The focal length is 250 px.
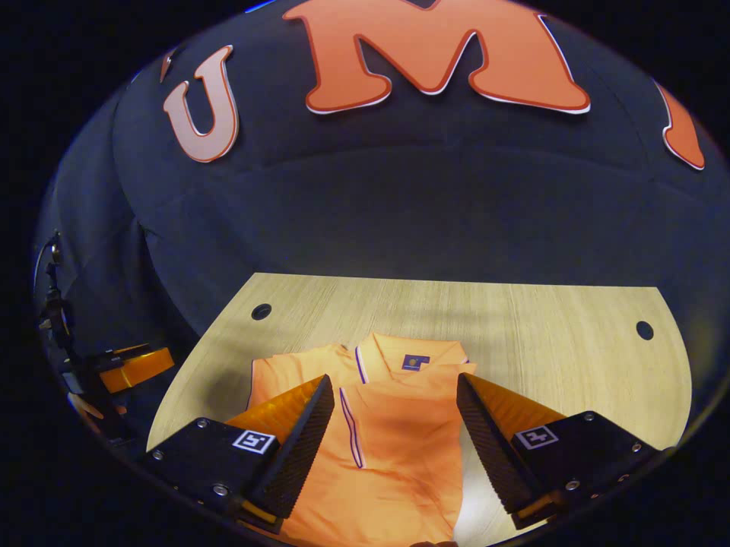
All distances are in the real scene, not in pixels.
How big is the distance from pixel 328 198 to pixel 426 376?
13.92 inches

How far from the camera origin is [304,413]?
0.323 feet

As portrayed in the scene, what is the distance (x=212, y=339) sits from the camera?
48.7 centimetres

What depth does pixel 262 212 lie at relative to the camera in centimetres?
46.1

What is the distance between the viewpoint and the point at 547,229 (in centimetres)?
30.1

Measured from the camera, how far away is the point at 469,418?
10.3 centimetres

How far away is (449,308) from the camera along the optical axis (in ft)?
1.393

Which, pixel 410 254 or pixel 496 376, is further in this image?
pixel 410 254

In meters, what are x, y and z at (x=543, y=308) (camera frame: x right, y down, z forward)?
(0.326, 0.073, 0.359)

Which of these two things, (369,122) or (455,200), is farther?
(455,200)

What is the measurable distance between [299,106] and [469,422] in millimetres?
427

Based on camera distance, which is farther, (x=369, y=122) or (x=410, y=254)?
(x=410, y=254)

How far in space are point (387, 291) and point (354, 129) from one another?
35.1cm

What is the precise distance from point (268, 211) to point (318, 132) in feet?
0.727

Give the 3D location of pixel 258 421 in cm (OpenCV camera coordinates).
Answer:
(-5.2, 7.6, 8.6)

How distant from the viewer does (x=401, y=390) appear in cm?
30.6

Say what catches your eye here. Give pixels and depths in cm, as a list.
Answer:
- orange shirt [394,441]: 24.3 cm

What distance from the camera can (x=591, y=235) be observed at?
266 millimetres
